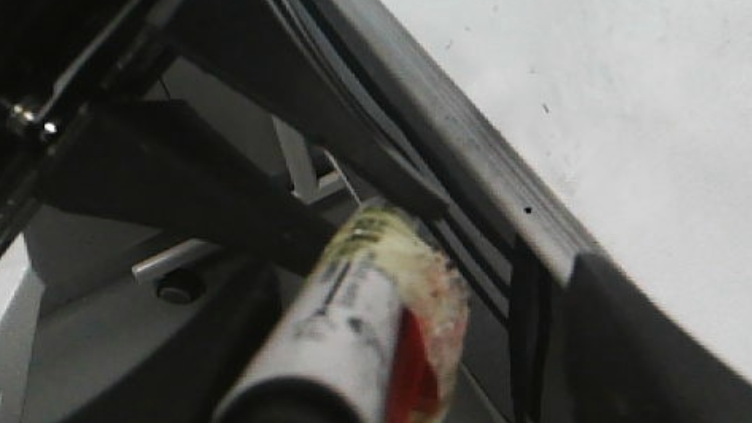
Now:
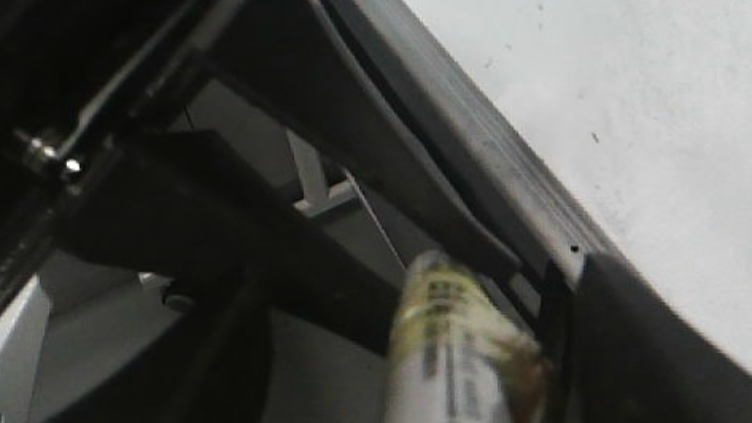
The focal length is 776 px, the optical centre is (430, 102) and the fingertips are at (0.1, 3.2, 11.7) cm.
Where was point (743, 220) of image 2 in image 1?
[675, 176]
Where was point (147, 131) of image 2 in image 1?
[118, 99]
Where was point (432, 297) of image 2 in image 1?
[354, 229]
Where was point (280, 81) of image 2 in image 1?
[238, 56]
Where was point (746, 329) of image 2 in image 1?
[678, 274]
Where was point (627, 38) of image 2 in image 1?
[572, 16]
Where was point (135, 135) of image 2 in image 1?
[107, 103]
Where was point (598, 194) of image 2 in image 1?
[549, 160]
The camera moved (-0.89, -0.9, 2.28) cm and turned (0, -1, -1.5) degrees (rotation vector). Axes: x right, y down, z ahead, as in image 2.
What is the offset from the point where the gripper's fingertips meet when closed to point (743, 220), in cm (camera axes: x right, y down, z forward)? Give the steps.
In image 1: (675, 176)
Lens distortion: small
Without the rotation = (675, 176) rotated by (0, 1, 1.5) degrees = (688, 183)
Shift in x = 688 - 743 = -55 px
Pixels from centre = 688 - 430 = 258 px
Depth = (focal length · move right - pixels from centre · move ahead) / shift = (776 · (-0.89) - 258 · 2.28) / (-55) = (-690.64 - 588.24) / (-55) = -1278.88 / (-55) = 23.3 cm
Right of the camera = (x - centre x) · depth / focal length = (743 - 430) · 23.3 / 776 = 9.4 cm
Down from the camera = (y - centre y) · depth / focal length = (220 - 102) · 23.3 / 776 = 3.5 cm
From the fingertips = (right, down, depth) - fingertips = (9.4, 3.5, 23.3) - (0.1, 3.2, 11.7) = (9.3, 0.3, 11.6) cm
Between the fingers? no
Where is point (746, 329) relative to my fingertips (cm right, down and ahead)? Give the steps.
In image 1: (678, 274)
Lens distortion: small
Without the rotation = (678, 274) rotated by (0, 1, 1.5) degrees = (688, 282)
Shift in x = 688 - 746 = -58 px
Pixels from centre = 688 - 430 = 258 px
Depth = (focal length · move right - pixels from centre · move ahead) / shift = (776 · (-0.89) - 258 · 2.28) / (-58) = (-690.64 - 588.24) / (-58) = -1278.88 / (-58) = 22.0 cm
Right of the camera = (x - centre x) · depth / focal length = (746 - 430) · 22.0 / 776 = 9.0 cm
Down from the camera = (y - centre y) · depth / focal length = (329 - 102) · 22.0 / 776 = 6.4 cm
From the fingertips = (right, down, depth) - fingertips = (9.0, 6.4, 22.0) - (0.1, 3.2, 11.7) = (8.9, 3.2, 10.3) cm
Between the fingers? no
